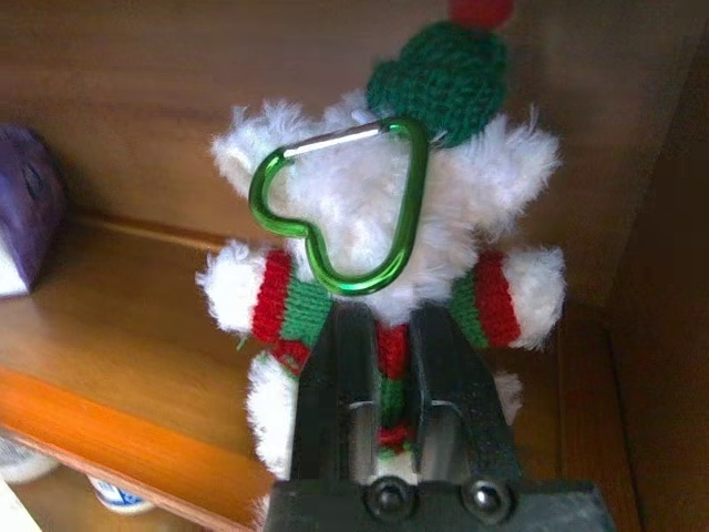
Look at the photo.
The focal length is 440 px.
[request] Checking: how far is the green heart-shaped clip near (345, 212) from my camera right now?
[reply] 8.4 centimetres.
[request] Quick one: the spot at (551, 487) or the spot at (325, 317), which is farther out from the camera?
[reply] I'd go with the spot at (325, 317).
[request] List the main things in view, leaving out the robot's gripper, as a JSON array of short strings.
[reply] ["white plush toy", "heart-shaped carabiner", "wooden shelf", "purple object at the left edge", "partly visible white items below the shelf"]
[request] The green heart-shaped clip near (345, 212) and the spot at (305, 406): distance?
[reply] That's roughly 3.6 centimetres.
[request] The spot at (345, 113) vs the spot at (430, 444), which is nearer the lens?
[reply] Going with the spot at (430, 444).
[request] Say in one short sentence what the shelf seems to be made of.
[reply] The shelf seems to be made of wood.
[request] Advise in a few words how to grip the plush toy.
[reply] Squeeze its soft body gently.
